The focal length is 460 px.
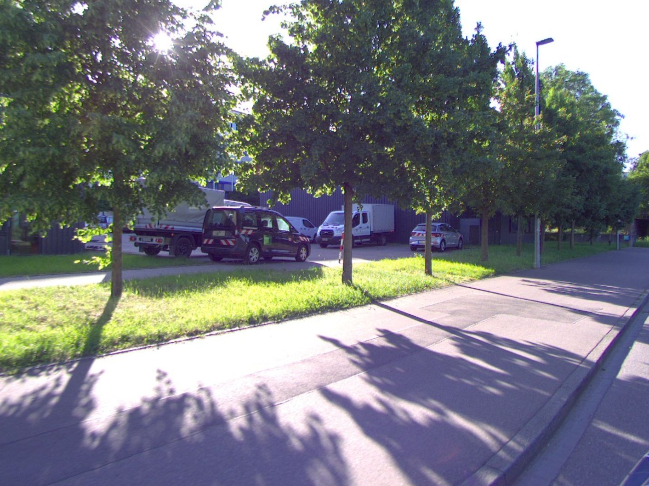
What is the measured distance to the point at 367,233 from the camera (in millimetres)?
27323

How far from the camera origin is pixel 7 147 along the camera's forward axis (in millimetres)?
6116

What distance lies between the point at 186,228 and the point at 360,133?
365 inches

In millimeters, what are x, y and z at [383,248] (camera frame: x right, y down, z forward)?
(3131, 294, 24892)

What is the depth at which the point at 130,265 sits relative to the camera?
12.4 meters

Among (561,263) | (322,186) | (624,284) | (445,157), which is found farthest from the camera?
(561,263)

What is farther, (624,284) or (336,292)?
(624,284)

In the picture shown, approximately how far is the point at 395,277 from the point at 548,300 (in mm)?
3521

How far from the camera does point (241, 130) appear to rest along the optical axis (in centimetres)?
989

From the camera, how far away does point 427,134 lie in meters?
7.48

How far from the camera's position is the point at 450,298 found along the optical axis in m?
9.54

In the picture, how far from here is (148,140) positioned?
724 cm

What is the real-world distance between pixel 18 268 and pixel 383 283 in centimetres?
893

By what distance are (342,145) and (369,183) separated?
1099 mm

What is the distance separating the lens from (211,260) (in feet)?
49.2

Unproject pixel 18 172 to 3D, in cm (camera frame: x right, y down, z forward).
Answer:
(-419, -92, 595)

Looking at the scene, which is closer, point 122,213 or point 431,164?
point 122,213

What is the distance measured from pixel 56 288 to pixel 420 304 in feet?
22.1

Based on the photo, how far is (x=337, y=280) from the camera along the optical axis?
10709mm

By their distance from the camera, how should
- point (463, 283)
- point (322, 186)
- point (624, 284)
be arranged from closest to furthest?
point (322, 186), point (463, 283), point (624, 284)

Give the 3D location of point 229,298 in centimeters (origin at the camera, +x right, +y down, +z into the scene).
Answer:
(-172, 96, 810)

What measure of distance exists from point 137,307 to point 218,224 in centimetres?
736
